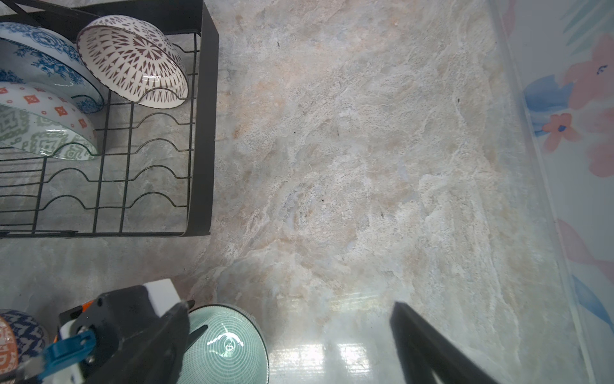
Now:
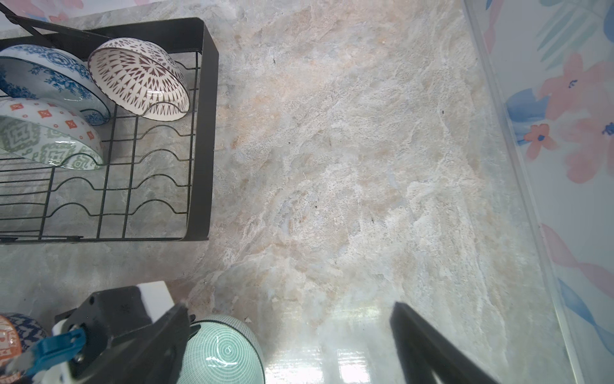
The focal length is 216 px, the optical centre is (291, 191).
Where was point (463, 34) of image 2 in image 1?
[481, 15]
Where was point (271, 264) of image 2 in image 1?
[276, 260]
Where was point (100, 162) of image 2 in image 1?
[94, 152]
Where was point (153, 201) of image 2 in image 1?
[151, 194]
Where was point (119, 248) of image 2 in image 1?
[116, 242]
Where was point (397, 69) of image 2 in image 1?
[410, 53]
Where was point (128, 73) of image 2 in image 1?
[121, 56]
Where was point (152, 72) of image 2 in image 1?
[147, 55]
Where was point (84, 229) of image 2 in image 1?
[79, 222]
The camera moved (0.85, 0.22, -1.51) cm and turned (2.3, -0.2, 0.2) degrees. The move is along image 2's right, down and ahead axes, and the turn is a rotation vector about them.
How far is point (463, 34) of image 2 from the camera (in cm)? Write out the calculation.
Same point in image 1: (481, 15)
Lens distortion: small, but non-square pixels can throw off triangulation
Estimated depth ≈ 33.2 cm
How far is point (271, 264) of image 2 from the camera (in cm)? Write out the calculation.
Same point in image 1: (276, 260)
Lens distortion: small
Corrected for the turn = (276, 260) rotated by (-2.3, 0.2, -0.2) degrees = (277, 270)
Parallax in x = 277 - 271 = 6 px, too small to triangulate
Estimated depth ≈ 29.3 cm
